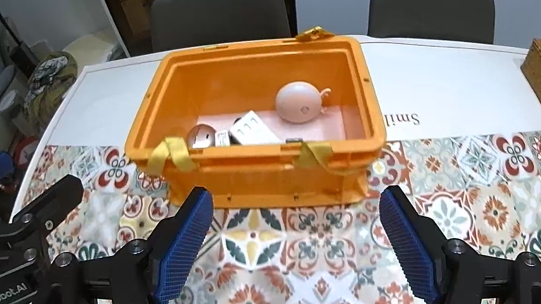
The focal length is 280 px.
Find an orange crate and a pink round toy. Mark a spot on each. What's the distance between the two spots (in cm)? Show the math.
Orange crate: at (215, 80), depth ≈ 41.8 cm
Pink round toy: at (297, 102), depth ≈ 41.4 cm
Offset across the image ≈ 13.3 cm
Depth offset = 41.8 − 41.4 = 0.4 cm
Distance = √(offset across the image² + depth offset²) = √(13.3² + 0.4²) = 13.3 cm
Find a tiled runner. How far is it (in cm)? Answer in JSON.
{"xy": [320, 272], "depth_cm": 31.4}
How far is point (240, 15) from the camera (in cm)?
66.7
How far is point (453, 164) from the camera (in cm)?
39.7
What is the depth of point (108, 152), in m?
0.458
